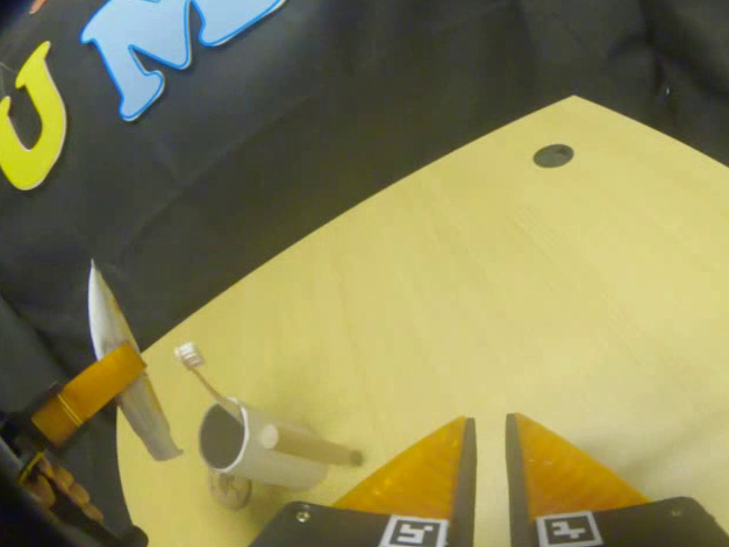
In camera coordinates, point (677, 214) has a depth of 28.6 cm.
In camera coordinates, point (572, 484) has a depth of 7.7 cm.
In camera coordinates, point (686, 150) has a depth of 33.2 cm.
